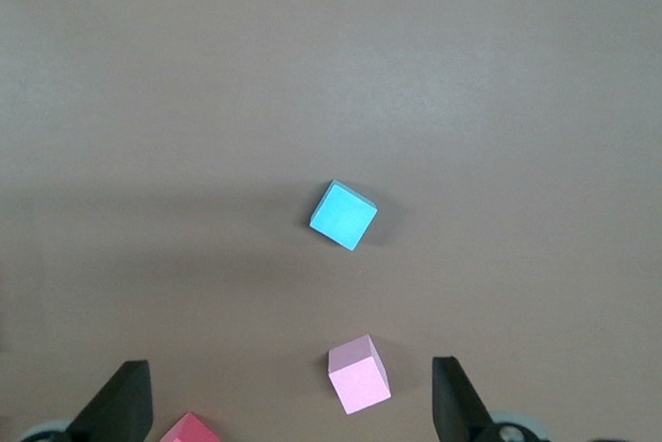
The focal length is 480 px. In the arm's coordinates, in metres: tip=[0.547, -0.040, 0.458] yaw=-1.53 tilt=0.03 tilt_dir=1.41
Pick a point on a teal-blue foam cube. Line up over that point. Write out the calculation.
Teal-blue foam cube: pixel (344, 213)
Where the gripper would land: (322, 203)
Error right in the picture ~ 0.026 m
Error up in the picture ~ -0.012 m
Picture right, in the arm's axes = (cos(yaw), sin(yaw)) = (cos(-1.53), sin(-1.53)) = (0.041, -0.999)
Picture up, in the arm's axes = (-sin(yaw), cos(yaw)) = (0.999, 0.041)
Move = error right * picture right + error up * picture up = 0.026 * (0.041, -0.999) + (-0.012) * (0.999, 0.041) = (-0.011, -0.026) m
Goal = tip + move = (0.547, -0.040) + (-0.011, -0.026) = (0.536, -0.066) m
Distance to move = sqrt((-0.011)**2 + (-0.026)**2) = 0.028 m
Lined up before moving (within 0.02 m)? 0.028 >= 0.02, so no
